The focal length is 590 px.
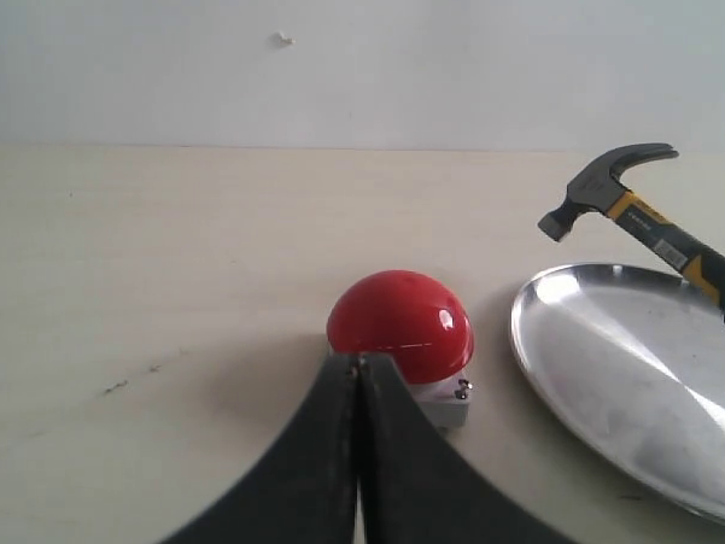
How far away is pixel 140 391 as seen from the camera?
0.359m

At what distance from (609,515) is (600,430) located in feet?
0.188

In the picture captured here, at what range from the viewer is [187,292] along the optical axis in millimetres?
444

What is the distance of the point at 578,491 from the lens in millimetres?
343

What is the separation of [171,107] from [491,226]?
363 mm

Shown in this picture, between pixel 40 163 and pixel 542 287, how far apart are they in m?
0.489

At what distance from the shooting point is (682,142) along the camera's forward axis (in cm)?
86.0

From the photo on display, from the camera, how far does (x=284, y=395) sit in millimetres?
372

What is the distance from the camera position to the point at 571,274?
511 mm

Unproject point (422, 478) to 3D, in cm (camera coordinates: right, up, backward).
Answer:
(0.7, -2.5, -7.5)

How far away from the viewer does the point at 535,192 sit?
2.244 feet

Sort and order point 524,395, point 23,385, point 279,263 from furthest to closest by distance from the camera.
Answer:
point 279,263 > point 524,395 > point 23,385

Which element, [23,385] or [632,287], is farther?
[632,287]

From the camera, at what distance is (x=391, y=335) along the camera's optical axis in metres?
0.335

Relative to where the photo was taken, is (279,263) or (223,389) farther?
(279,263)

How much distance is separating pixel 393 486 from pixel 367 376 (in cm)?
3.2

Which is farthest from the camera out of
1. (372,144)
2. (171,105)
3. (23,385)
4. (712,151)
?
(712,151)

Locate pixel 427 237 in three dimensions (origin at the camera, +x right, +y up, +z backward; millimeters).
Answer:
(62, 33, -564)

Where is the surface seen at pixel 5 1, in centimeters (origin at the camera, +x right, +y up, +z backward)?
(-32.9, 24.9, -53.4)

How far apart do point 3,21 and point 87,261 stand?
27.0 cm

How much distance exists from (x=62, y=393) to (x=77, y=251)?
0.155 meters

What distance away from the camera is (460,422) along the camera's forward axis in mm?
366

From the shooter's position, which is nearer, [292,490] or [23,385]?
[292,490]
